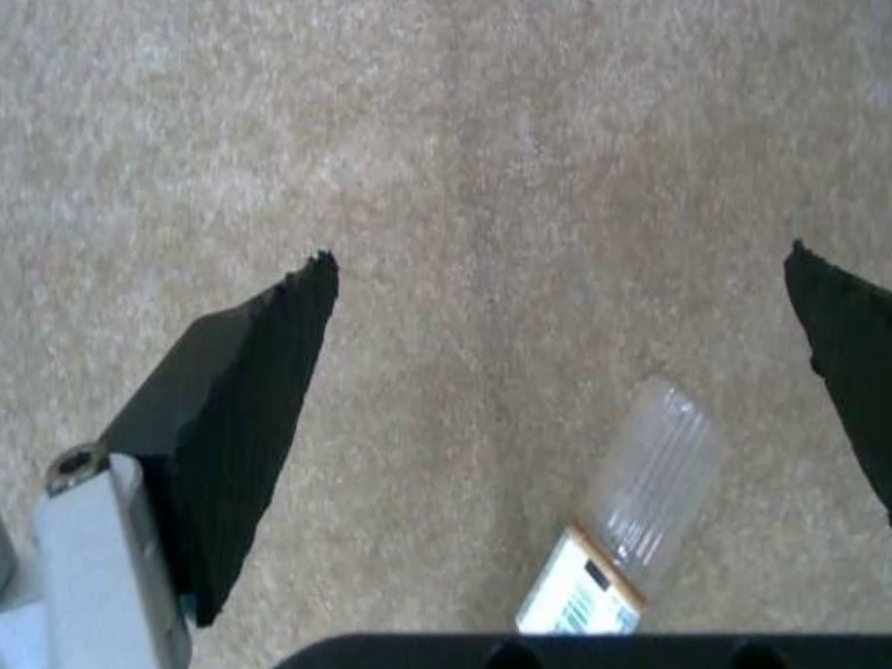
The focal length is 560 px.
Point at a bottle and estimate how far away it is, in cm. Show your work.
Location: (608, 565)
Edges: (582, 500), (679, 551)
Span in pixels = √((679 - 582)² + (551 - 500)²) = 110 px
Actual span ≈ 5.7 cm
Depth = focal length × actual span / span in pixels = 560 × 5.7 / 110 = 29.0 cm
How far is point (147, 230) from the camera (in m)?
0.336
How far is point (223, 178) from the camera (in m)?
0.343
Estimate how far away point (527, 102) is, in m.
0.363
